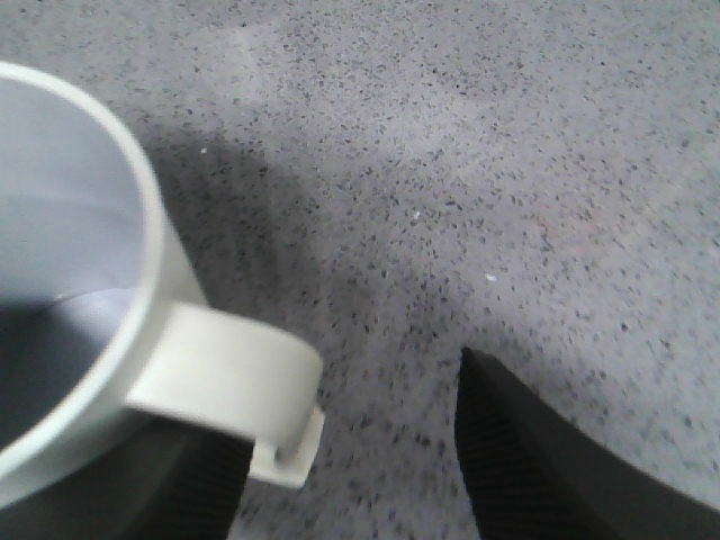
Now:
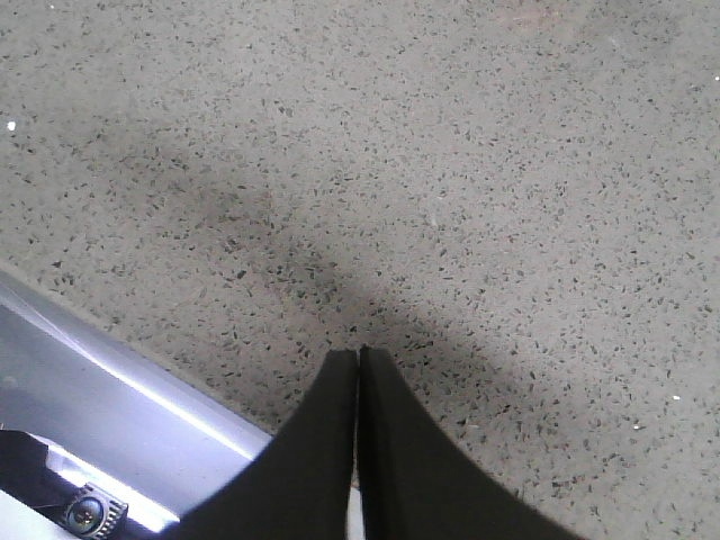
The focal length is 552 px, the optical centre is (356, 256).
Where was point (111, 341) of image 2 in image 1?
out of view
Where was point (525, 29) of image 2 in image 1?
out of view
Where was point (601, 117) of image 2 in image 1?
out of view
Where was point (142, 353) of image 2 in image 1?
out of view
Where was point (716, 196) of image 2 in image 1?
out of view
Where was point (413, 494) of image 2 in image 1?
on the gripper
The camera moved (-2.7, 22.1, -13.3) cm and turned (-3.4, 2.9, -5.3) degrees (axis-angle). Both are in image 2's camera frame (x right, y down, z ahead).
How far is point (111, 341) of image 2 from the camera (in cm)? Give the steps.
Match in image 1: out of view, so can't triangulate
Depth ≈ 20.1 cm
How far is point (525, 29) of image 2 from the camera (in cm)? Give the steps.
Match in image 1: out of view, so can't triangulate
Depth ≈ 29.0 cm
